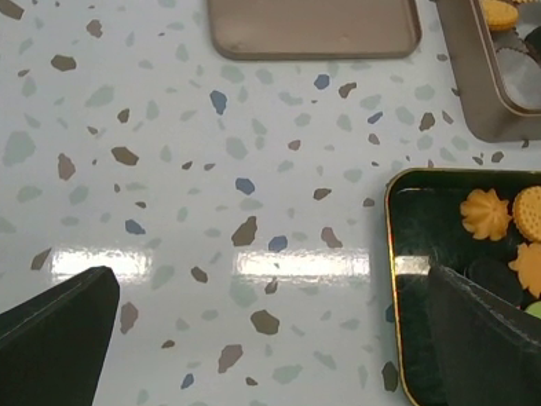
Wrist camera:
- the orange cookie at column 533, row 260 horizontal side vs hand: right
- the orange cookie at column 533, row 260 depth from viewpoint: 0.412 meters
